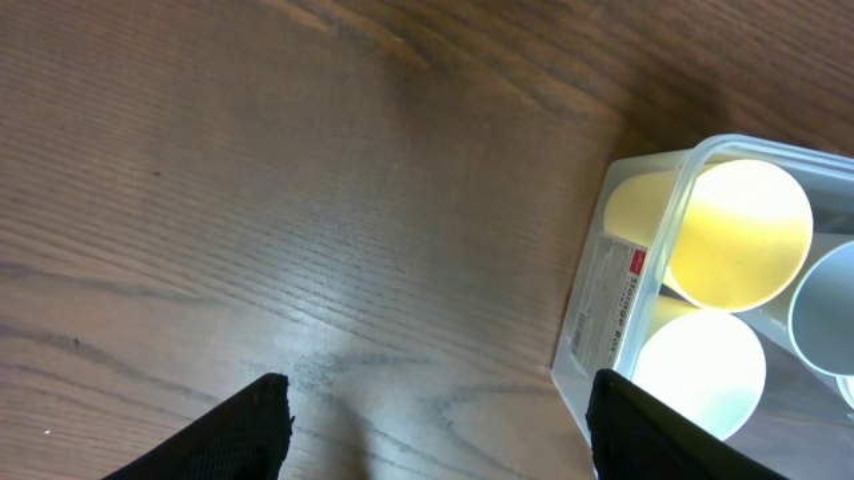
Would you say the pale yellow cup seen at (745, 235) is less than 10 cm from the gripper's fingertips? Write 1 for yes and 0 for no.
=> 0
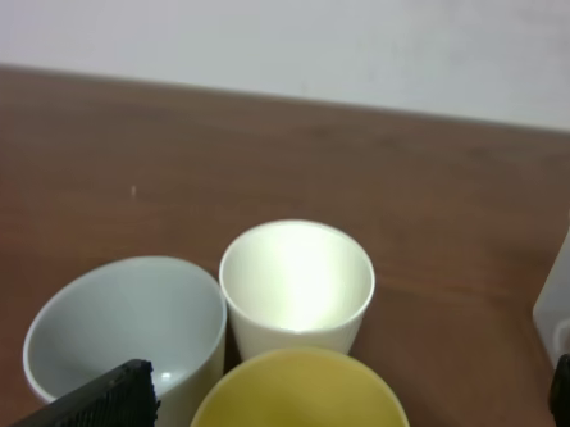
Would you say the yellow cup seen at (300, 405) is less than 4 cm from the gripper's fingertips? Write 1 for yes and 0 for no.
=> 0
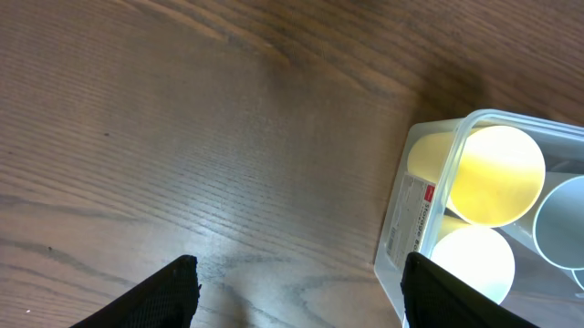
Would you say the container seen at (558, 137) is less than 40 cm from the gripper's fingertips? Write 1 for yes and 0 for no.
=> 1
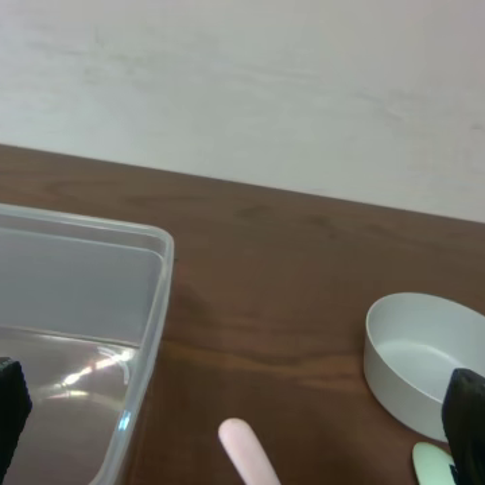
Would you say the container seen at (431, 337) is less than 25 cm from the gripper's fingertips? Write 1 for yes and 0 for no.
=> 0
